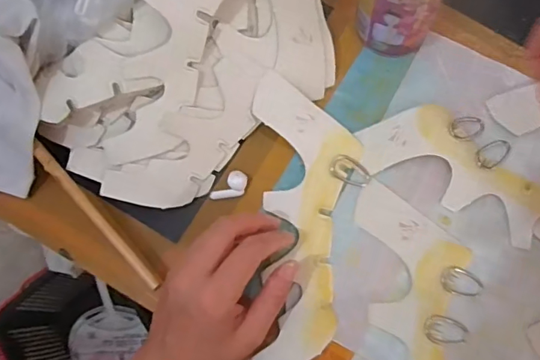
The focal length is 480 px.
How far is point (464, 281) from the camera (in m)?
0.364
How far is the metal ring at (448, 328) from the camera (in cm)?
35.9
